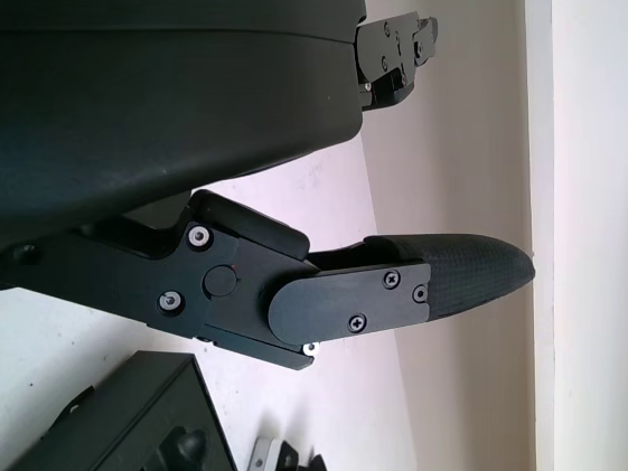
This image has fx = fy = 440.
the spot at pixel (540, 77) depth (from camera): 48.0 cm
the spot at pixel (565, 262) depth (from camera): 59.1 cm
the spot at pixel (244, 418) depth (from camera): 32.9 cm
